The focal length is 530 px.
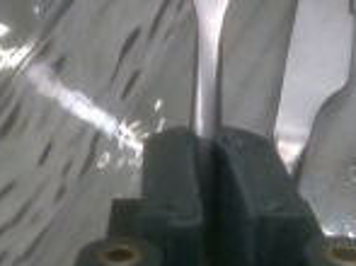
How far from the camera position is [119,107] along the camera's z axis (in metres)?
0.179

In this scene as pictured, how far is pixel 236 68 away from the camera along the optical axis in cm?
18.0

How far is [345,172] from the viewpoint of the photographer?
169 mm

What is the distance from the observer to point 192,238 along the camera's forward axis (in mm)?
71

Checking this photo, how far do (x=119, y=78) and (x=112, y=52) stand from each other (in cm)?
1.1

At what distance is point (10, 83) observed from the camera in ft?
0.596

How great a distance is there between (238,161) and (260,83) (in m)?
0.096

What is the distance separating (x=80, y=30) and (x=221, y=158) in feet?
0.379

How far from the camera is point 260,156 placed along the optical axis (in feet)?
0.289

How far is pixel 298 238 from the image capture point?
0.237ft

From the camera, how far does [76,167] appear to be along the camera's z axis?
17.3 centimetres

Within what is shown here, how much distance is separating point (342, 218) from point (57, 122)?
0.098 meters

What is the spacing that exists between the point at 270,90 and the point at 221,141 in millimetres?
91

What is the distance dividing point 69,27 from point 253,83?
6.9 centimetres

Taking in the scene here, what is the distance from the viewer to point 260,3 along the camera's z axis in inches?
7.41

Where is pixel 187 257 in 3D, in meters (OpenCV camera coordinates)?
(0.001, 0.017, 0.071)

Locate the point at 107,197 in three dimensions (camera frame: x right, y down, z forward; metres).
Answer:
(-0.023, 0.021, 0.168)

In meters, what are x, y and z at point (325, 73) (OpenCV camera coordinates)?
(0.049, -0.020, 0.179)
